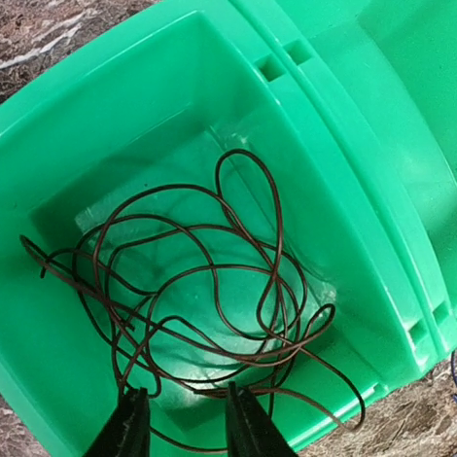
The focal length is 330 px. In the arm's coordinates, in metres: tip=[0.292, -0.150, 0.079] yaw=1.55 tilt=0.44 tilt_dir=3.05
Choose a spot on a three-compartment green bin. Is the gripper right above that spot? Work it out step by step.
Three-compartment green bin: pixel (362, 92)
Where the gripper would land: (183, 339)
Offset right in the image ~ 0.101 m
Offset up in the image ~ 0.127 m
Image right, in the arm's axes = (cos(yaw), sin(yaw)) = (cos(1.55), sin(1.55)) = (0.021, 1.000)
Image up, in the arm's axes = (-sin(yaw), cos(yaw)) = (-1.000, 0.021)
Move = offset right * image right + offset up * image up = 0.101 * (0.021, 1.000) + 0.127 * (-1.000, 0.021) = (-0.125, 0.104) m
Target = tip + move = (0.292, -0.150) + (-0.125, 0.104) = (0.167, -0.046) m
Distance to move = sqrt((-0.125)**2 + 0.104**2) = 0.163 m
Lined up (within 0.02 m)? 0.163 >= 0.02, so no
